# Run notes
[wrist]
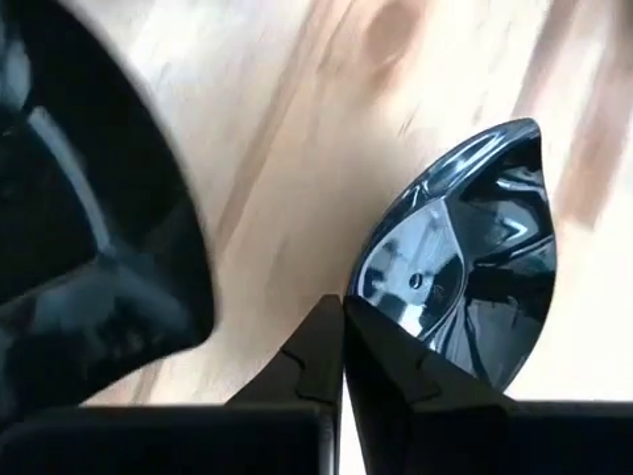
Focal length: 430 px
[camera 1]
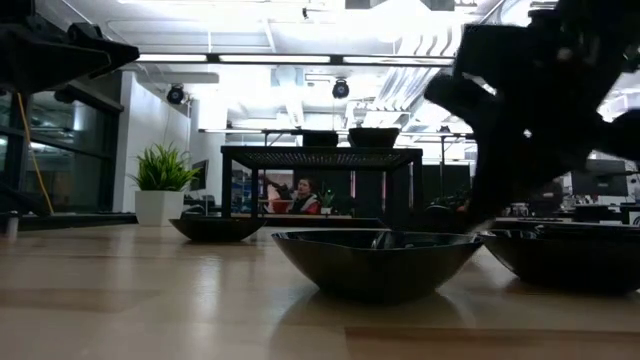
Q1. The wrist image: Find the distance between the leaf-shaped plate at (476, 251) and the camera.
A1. approx. 12.9 centimeters

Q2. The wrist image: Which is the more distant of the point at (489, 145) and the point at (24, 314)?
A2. the point at (489, 145)

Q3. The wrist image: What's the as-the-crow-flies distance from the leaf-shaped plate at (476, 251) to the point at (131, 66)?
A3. approx. 10.8 centimeters

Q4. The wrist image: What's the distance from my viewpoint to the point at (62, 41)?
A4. approx. 8.3 centimeters

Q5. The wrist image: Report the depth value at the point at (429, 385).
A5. approx. 6.2 centimeters

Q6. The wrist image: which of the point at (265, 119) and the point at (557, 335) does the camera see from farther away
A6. the point at (557, 335)

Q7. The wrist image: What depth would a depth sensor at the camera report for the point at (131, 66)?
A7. approx. 10.6 centimeters

